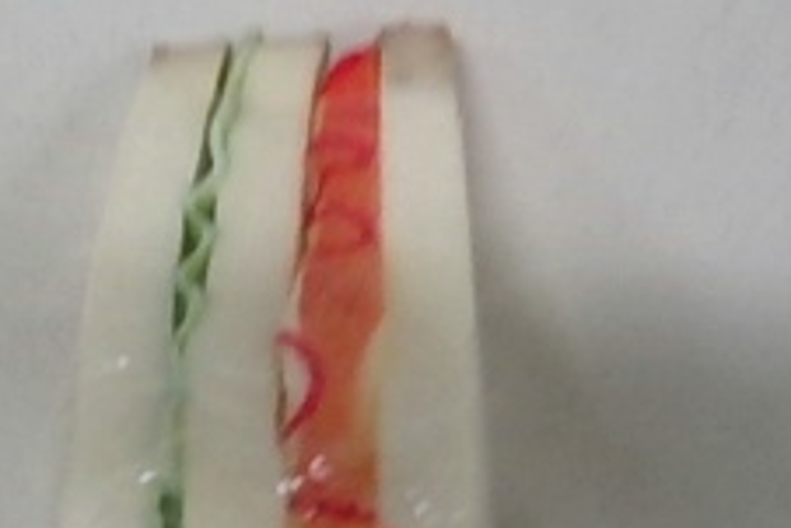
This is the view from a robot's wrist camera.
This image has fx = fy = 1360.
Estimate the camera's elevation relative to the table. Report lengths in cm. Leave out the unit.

21.0

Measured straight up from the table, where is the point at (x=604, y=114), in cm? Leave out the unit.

0.0

